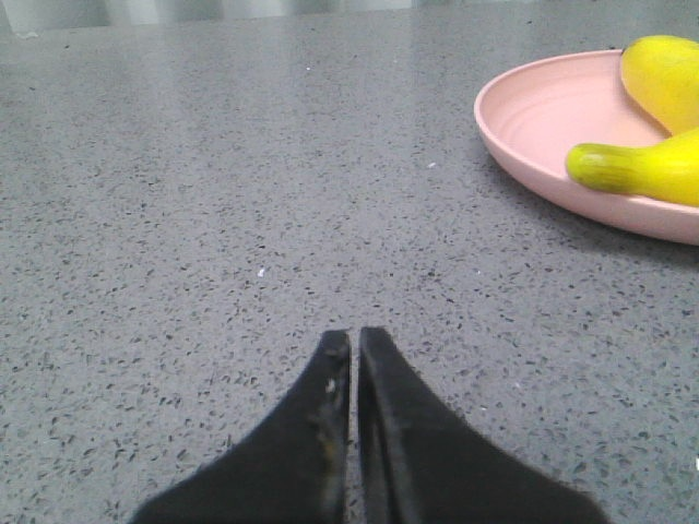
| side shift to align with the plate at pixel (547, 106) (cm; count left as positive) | -12.4 |
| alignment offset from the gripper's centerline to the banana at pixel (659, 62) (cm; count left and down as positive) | [-16.6, -5.9] |
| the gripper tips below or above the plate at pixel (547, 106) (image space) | below |
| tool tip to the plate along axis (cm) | 23.9 |
